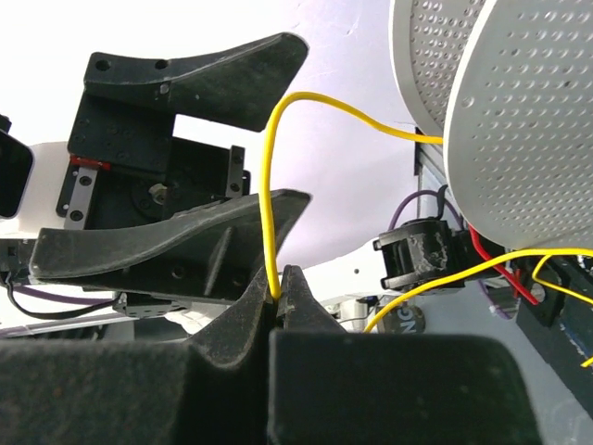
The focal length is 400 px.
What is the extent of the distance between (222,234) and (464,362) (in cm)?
14.9

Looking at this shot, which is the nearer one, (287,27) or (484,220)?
(484,220)

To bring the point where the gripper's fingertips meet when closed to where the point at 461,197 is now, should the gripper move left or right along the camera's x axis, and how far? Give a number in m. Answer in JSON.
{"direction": "right", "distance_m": 0.066}

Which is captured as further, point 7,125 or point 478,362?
point 7,125

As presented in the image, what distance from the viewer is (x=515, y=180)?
14.2 cm

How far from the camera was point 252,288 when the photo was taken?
115mm

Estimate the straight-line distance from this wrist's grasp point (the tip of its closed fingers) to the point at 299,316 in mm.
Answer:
58

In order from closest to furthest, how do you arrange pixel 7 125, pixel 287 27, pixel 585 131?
pixel 585 131, pixel 7 125, pixel 287 27

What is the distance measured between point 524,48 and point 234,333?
0.331 ft

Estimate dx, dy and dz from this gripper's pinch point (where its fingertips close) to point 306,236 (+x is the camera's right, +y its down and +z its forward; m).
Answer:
(0.026, 0.010, 0.677)

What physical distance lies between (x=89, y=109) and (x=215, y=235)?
0.110 meters

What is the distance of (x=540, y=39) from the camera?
0.101 metres

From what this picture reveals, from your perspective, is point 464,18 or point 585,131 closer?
point 585,131

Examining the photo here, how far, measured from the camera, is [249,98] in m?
0.217

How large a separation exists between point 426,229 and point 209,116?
291mm

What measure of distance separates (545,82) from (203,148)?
18.6 cm

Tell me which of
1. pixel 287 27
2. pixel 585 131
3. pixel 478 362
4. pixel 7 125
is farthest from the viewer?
pixel 287 27

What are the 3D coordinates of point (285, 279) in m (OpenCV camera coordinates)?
(-0.003, 0.018, 0.123)

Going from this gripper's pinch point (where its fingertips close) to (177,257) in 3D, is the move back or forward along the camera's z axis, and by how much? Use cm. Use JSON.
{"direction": "forward", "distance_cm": 4.2}

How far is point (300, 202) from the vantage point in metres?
0.154

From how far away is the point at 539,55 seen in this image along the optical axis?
0.343ft

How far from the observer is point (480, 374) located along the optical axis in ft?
0.102

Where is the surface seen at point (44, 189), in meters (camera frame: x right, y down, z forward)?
(-0.132, -0.017, 0.211)

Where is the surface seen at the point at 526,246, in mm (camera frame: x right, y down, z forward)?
(104, 11, 178)

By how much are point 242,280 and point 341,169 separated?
573mm

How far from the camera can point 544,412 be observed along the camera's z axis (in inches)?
17.37

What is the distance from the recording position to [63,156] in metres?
0.215
